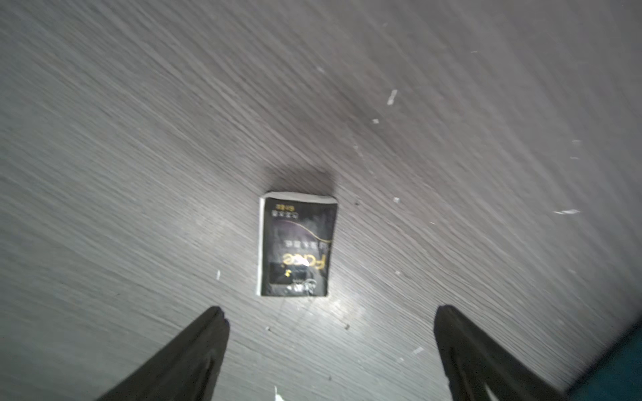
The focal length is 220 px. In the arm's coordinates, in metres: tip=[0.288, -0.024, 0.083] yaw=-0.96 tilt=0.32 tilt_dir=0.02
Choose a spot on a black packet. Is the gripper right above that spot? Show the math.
Black packet: pixel (298, 246)
Where the gripper would land: (312, 262)
Gap right in the image ≈ -0.008 m
Gap up in the image ≈ 0.011 m
Image right, in the arm's axes = (cos(yaw), sin(yaw)) = (cos(-0.96), sin(-0.96)) = (0.574, -0.819)
Image up, in the arm's axes = (-sin(yaw), cos(yaw)) = (0.819, 0.574)
Move = gap right × image right + gap up × image up = -0.008 × (0.574, -0.819) + 0.011 × (0.819, 0.574) = (0.004, 0.013) m
New position = tip + move = (0.288, -0.024) + (0.004, 0.013) = (0.292, -0.011) m
Length of the move = √(0.004² + 0.013²) = 0.014 m
Lined up (within 0.02 m)? 0.014 < 0.02, so yes
